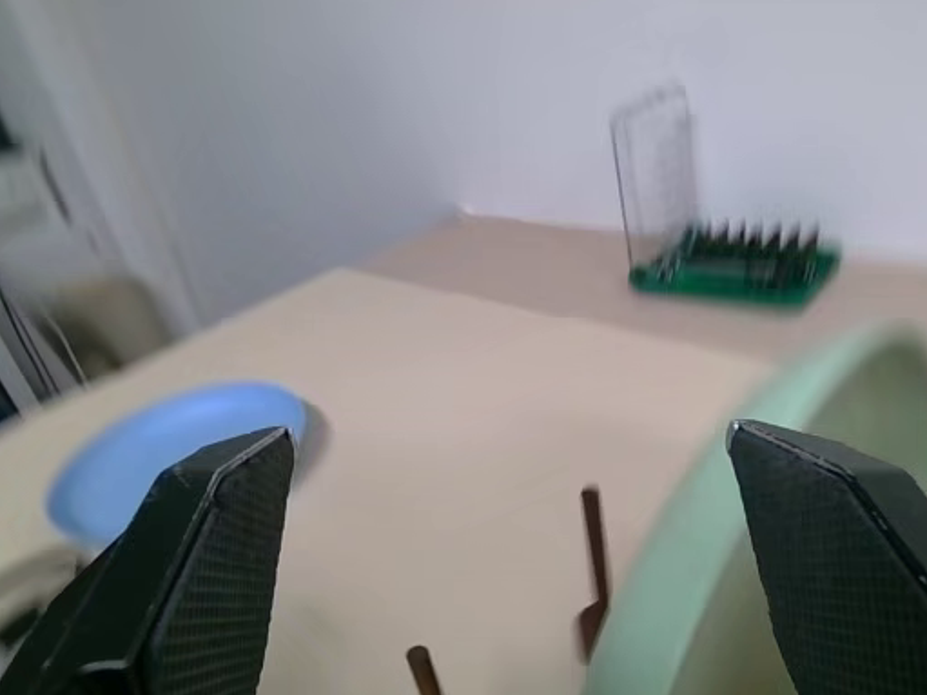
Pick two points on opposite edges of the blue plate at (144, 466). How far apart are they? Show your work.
True size ≈ 19.7 cm
Opposite edges: (49, 517), (288, 390)
Size in the image = √((288 - 49)² + (517 - 390)²) = 271 px
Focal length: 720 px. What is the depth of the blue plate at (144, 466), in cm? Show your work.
Depth = focal length × true size / size in the image = 720 × 19.7 / 271 = 52.3 cm
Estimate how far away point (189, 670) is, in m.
0.065
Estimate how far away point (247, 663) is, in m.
0.079
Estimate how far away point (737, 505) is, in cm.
11.6
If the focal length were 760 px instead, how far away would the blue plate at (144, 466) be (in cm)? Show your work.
Depth = focal length × true size / size in the image = 760 × 19.7 / 271 = 55.2 cm
